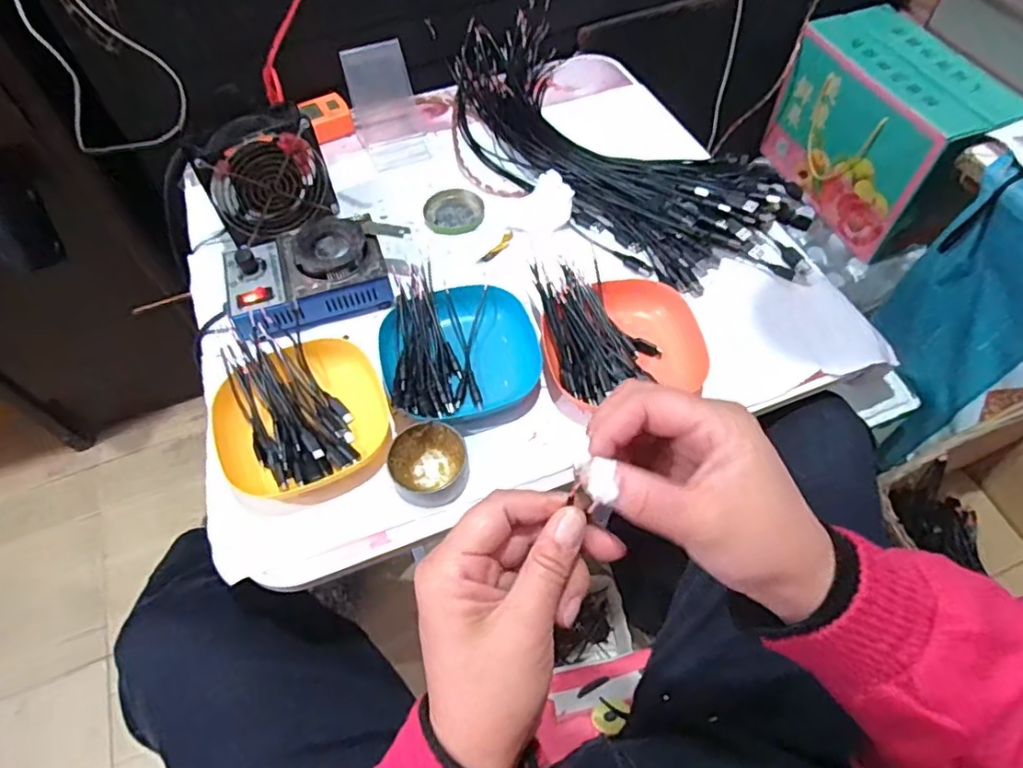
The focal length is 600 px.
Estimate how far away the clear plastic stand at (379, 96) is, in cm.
72.2
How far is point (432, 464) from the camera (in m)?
0.473
